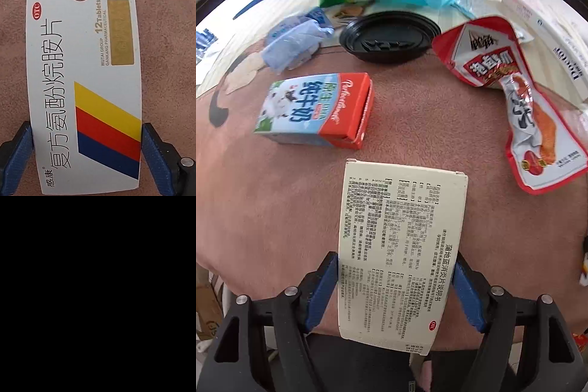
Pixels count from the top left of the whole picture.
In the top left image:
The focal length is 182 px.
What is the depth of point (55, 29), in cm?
10.3
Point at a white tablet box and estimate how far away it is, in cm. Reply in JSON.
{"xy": [85, 84], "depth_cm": 9.6}
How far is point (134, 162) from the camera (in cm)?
10.4
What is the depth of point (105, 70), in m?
0.10
